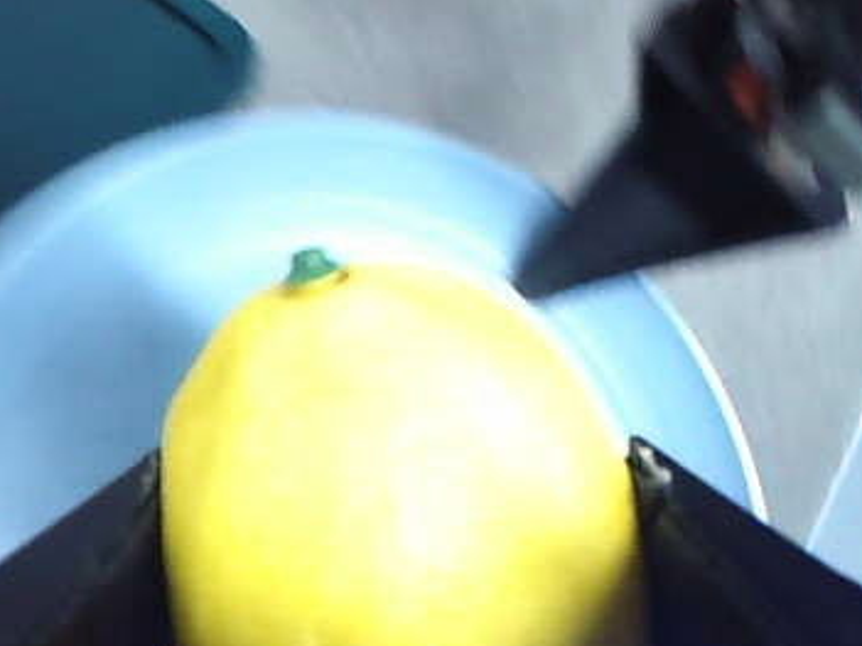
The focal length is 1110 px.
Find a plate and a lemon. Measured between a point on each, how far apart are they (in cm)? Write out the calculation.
Plate: pixel (168, 239), depth ≈ 28.1 cm
Lemon: pixel (401, 534), depth ≈ 10.0 cm
Offset in the image plane ≈ 6.6 cm
Depth offset = 28.1 − 10.0 = 18.1 cm
Distance = √(offset in the image plane² + depth offset²) = √(6.6² + 18.1²) = 19.3 cm
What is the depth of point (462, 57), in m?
0.46
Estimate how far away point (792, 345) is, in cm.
42.1
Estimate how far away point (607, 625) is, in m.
0.10
